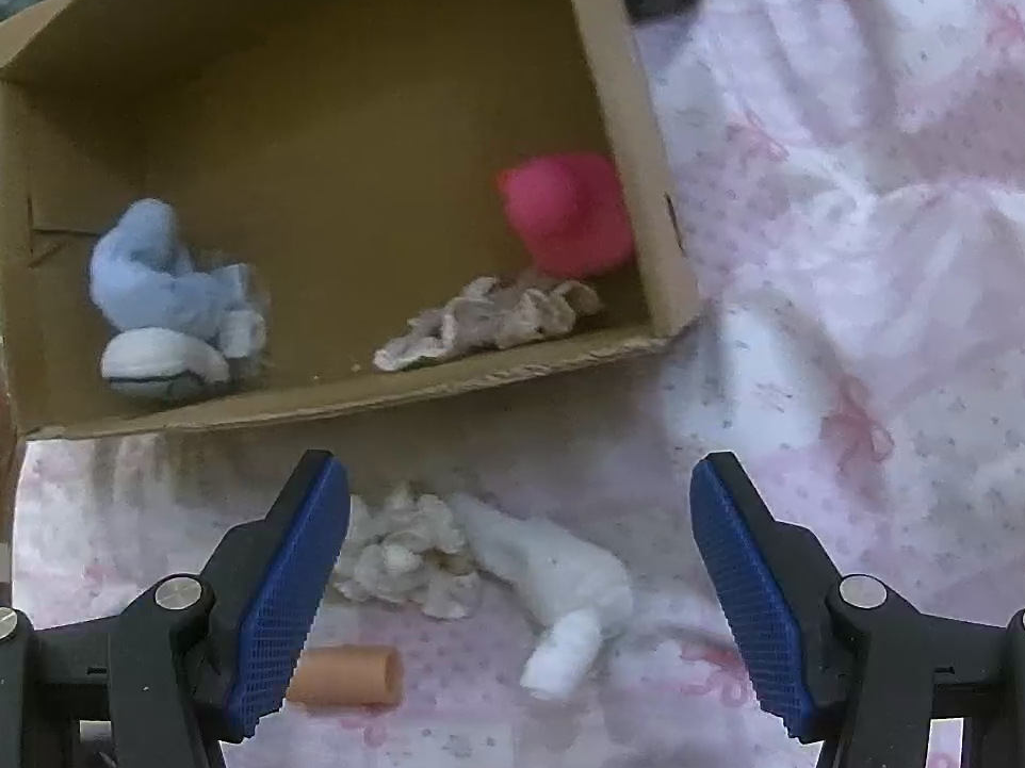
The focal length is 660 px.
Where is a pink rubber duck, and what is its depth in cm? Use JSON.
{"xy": [567, 210], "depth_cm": 20.8}
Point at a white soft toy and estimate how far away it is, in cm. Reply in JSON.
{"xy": [572, 585], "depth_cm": 17.9}
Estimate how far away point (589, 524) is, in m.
0.20
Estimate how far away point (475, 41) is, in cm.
25.6
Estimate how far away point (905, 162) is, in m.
0.21
